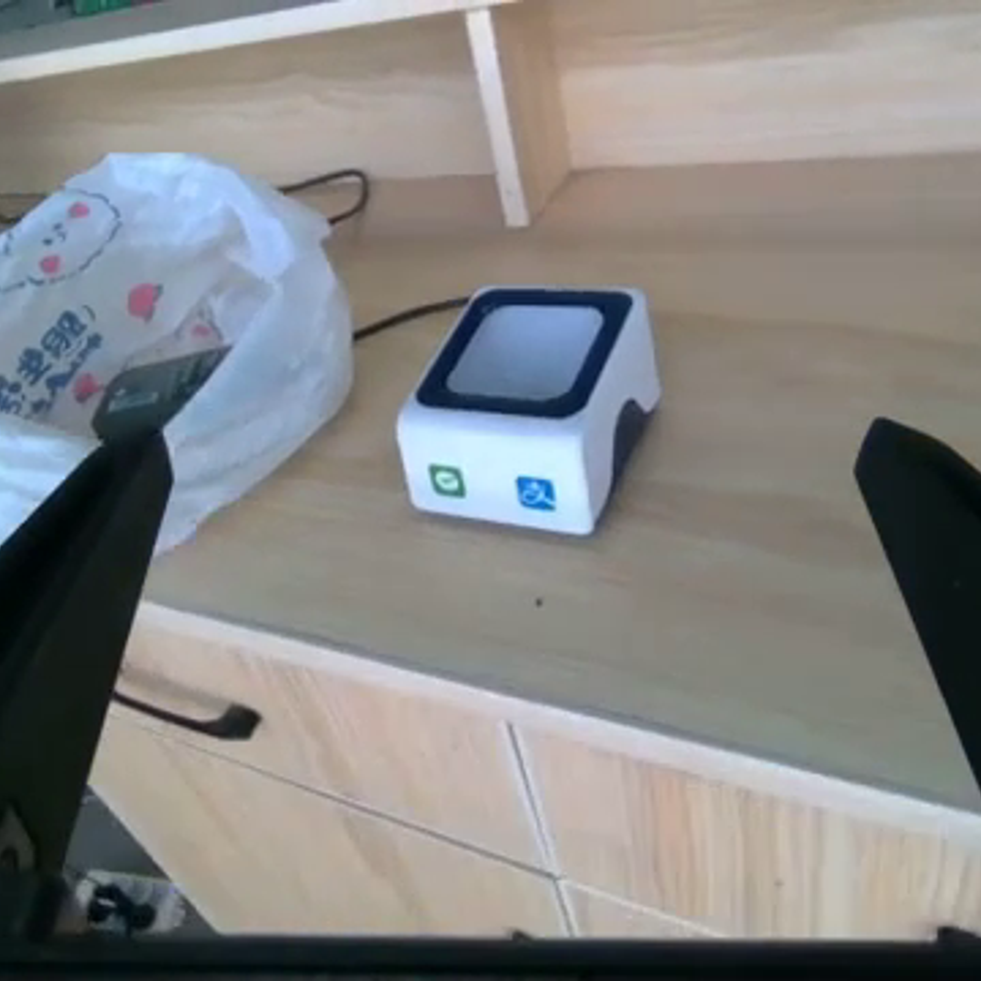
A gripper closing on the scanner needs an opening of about four inches.
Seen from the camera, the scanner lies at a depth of fifteen inches.
